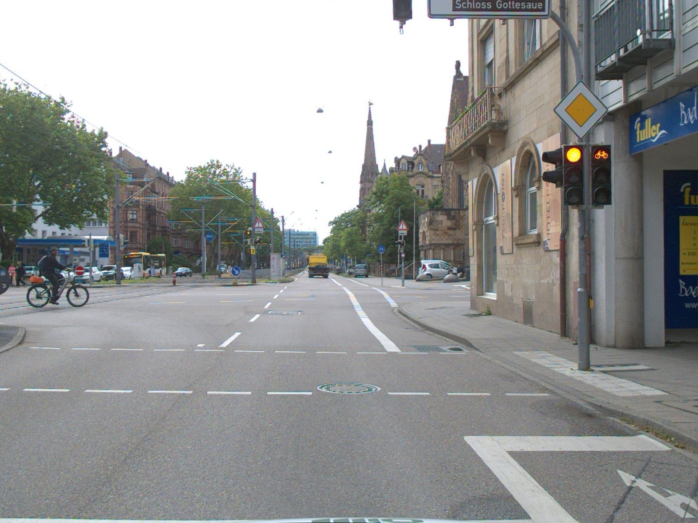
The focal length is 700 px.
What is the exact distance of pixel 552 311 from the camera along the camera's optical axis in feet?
48.2

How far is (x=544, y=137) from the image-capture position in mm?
14982

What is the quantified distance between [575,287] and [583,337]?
92 cm

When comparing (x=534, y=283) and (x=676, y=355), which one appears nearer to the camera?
(x=676, y=355)

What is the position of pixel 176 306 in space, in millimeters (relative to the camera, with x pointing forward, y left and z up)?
(24066, 5932, -1485)

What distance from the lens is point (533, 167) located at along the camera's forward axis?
54.8ft

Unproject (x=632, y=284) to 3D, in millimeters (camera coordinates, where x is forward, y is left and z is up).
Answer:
(12242, -4876, -378)

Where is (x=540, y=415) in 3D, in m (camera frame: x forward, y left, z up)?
(7.19, -1.93, -1.48)

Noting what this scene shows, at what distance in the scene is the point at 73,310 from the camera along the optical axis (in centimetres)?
2132

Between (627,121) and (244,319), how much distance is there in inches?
434

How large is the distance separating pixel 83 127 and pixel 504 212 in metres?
65.3

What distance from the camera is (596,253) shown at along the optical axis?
12.8m

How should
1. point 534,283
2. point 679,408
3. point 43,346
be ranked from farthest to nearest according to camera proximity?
point 534,283, point 43,346, point 679,408

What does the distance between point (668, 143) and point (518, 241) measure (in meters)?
4.67

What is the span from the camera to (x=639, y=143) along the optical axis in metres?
12.0

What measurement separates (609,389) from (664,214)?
5.11m

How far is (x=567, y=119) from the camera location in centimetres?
1009

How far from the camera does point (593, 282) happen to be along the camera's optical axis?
12922 millimetres

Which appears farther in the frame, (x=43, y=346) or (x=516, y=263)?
(x=516, y=263)

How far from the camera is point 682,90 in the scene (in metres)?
11.2

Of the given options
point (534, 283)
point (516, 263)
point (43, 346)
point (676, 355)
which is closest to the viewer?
point (676, 355)

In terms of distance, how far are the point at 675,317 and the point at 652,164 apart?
101 inches

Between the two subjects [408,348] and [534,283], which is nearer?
[408,348]
